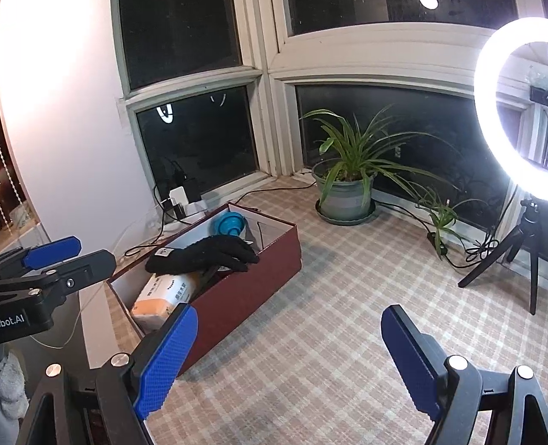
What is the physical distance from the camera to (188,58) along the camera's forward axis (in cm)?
60.5

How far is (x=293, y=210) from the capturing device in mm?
700

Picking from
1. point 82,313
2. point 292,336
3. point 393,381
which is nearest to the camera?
point 393,381

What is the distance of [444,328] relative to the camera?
1.064 ft

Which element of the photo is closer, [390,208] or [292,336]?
[292,336]

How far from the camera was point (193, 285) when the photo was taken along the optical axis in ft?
1.28

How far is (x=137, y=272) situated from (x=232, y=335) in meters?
0.21

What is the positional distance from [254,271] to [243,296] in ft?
0.14

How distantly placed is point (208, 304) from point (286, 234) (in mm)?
171

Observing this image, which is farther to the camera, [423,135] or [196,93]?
[196,93]

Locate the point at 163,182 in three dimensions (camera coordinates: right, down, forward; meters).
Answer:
(-0.317, -0.117, 0.702)

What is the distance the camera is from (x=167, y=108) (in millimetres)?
630

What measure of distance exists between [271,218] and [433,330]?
343 mm

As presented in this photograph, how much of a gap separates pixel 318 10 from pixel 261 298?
0.69 metres

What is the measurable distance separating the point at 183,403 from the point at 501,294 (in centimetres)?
57.3

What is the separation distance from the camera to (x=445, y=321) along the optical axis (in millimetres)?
336

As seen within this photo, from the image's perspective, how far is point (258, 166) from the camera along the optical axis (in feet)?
2.98

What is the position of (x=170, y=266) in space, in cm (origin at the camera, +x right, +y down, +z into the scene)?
(-16.0, 6.6, 37.9)

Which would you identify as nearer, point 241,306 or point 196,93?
point 241,306

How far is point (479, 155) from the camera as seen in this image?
1.343ft

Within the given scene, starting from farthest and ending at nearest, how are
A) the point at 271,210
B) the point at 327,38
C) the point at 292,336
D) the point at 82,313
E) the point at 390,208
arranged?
the point at 271,210 > the point at 390,208 > the point at 327,38 > the point at 82,313 > the point at 292,336

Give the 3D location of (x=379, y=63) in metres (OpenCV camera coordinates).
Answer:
(0.216, -0.341, 0.449)

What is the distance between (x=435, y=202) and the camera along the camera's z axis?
1.483 feet
